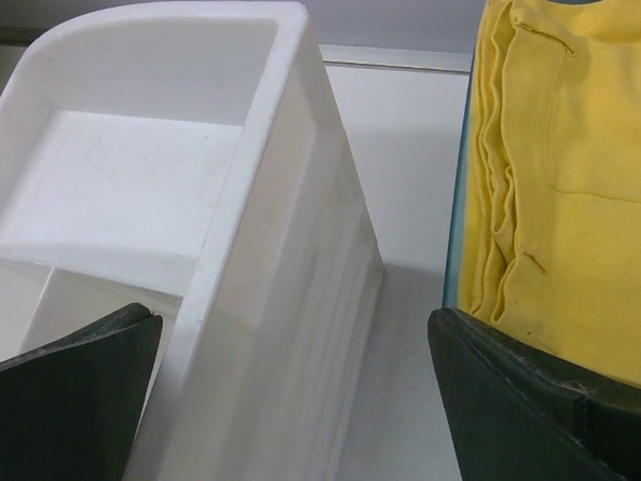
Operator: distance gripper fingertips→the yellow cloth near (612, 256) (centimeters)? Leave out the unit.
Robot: 23.3
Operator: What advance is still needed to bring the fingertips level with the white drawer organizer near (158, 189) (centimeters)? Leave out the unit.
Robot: 8.1
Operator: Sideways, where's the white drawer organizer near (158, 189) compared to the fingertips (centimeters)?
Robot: 6.3 left
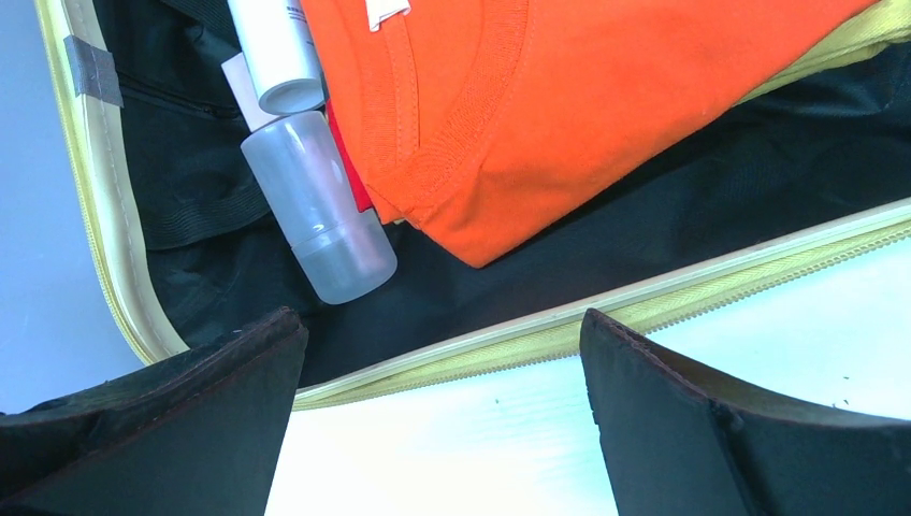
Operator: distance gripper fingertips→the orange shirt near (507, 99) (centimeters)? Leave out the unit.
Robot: 10.8
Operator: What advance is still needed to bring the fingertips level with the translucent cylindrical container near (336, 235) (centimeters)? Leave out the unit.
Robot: 8.3
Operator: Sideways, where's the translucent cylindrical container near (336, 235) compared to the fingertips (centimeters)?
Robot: 5.7 left
